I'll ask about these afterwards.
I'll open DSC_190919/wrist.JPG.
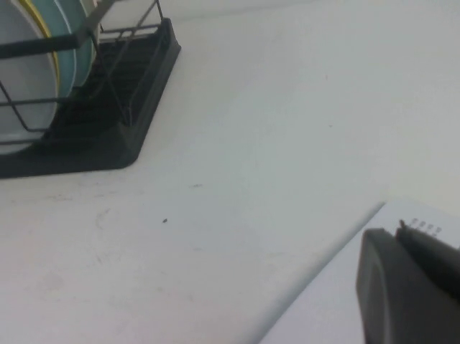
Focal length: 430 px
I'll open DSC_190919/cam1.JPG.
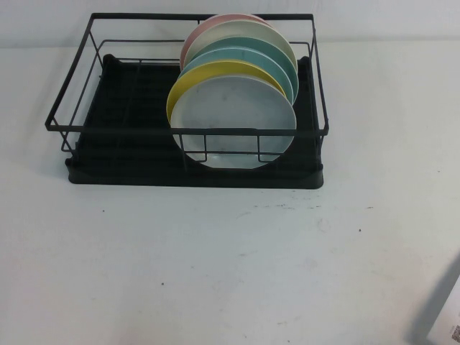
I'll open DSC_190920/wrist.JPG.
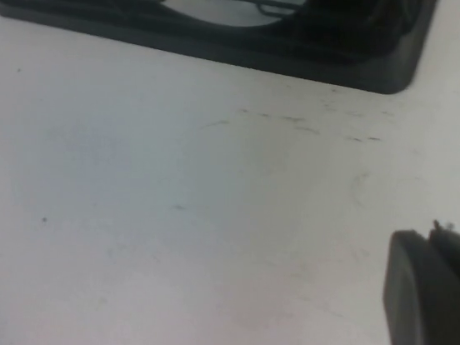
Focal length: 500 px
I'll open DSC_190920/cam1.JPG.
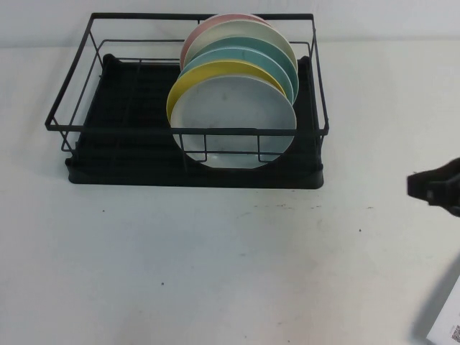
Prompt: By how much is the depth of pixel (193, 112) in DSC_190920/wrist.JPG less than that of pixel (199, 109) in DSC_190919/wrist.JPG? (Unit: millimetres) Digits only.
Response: 96

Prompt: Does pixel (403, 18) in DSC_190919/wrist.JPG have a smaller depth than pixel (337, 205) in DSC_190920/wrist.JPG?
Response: no

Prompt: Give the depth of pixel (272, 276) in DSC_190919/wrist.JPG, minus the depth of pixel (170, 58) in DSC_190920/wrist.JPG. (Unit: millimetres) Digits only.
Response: -143

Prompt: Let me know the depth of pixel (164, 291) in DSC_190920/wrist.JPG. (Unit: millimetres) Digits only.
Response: 359

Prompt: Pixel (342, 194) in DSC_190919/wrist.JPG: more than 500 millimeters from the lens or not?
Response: no

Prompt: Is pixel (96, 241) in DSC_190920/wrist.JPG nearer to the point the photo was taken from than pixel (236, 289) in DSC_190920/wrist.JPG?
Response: no

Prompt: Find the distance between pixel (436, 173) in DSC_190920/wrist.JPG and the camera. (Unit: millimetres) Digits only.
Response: 323

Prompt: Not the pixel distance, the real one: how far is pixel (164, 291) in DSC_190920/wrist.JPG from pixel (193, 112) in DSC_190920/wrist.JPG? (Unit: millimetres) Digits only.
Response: 144

